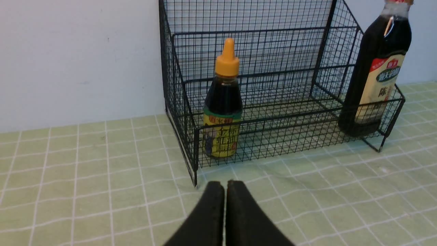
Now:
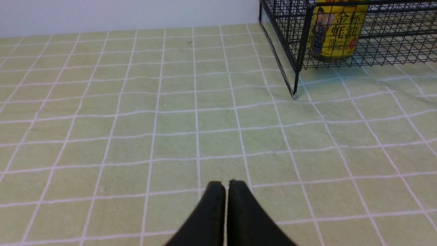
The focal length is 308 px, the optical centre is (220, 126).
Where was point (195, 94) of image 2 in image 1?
[110, 194]
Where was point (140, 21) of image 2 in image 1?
[53, 119]
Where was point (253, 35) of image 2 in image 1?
[161, 126]
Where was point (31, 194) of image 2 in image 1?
out of view
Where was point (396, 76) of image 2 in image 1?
[273, 159]
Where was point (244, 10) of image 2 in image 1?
[152, 104]
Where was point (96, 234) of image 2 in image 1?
out of view
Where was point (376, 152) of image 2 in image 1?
hidden
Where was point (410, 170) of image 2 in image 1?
hidden
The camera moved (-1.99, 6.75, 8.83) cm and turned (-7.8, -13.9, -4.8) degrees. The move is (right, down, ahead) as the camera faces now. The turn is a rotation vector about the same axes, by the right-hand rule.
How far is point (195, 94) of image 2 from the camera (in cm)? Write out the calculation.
Same point in image 1: (110, 194)
Lens distortion: small
Corrected for the turn = (110, 194) rotated by (7.8, 13.9, 4.8) degrees = (187, 143)
Shift in y = 143 − 94 = 49 px
Pixels from centre = 143 − 126 = 17 px
Depth = (focal length × move down − pixels from centre × move ahead) / shift = (308 × 6.75 − 17 × 8.83) / 49 = (2079 − 150.11) / 49 = 1928.89 / 49 = 39.4 cm
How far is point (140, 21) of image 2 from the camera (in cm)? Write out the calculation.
Same point in image 1: (53, 119)
Lens distortion: small
Corrected for the turn = (53, 119) rotated by (7.8, 13.9, 4.8) degrees = (141, 69)
Shift in y = 69 − 21 = 48 px
Pixels from centre = 69 − 126 = -57 px
Depth = (focal length × move down − pixels from centre × move ahead) / shift = (308 × 6.75 − (-57) × 8.83) / 48 = (2079 − (-503.31)) / 48 = 2582.31 / 48 = 53.8 cm
